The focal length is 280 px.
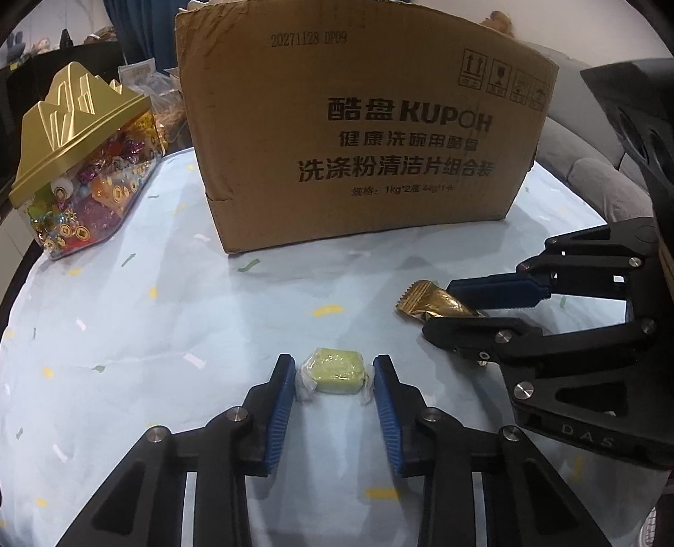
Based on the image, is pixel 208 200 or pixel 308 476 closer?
pixel 308 476

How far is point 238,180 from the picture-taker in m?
0.134

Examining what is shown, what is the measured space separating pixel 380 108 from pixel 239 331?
5.39 inches

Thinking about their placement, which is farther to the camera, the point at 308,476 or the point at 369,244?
the point at 369,244

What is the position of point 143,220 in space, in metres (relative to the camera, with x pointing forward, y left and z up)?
(0.208, 0.179, 0.053)

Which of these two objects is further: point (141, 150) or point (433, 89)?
point (141, 150)

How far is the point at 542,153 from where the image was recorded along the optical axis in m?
0.683

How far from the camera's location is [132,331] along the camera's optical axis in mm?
132

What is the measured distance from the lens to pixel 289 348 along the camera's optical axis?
130 mm

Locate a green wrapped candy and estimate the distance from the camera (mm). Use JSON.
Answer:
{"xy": [336, 370], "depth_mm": 112}

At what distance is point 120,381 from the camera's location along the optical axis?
10.9cm

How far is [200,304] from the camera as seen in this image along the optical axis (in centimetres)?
14.7

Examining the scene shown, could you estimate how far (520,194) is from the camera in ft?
0.839

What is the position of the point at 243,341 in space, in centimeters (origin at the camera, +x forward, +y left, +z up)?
(13.2, 4.8, -3.4)

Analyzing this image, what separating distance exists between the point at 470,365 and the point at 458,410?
0.085 feet

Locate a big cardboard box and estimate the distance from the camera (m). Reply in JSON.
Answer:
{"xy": [364, 123], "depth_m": 0.127}

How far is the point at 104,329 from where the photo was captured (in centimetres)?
13.0

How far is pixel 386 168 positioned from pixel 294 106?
64mm

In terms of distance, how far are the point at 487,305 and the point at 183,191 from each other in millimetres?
274
